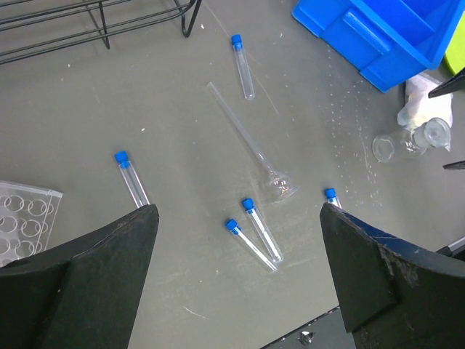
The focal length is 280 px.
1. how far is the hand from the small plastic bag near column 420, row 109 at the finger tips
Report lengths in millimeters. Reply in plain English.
407 millimeters away.
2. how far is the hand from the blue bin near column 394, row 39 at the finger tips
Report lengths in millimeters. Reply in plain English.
335 millimeters away.
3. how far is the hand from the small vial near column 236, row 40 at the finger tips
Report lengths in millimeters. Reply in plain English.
294 millimeters away.
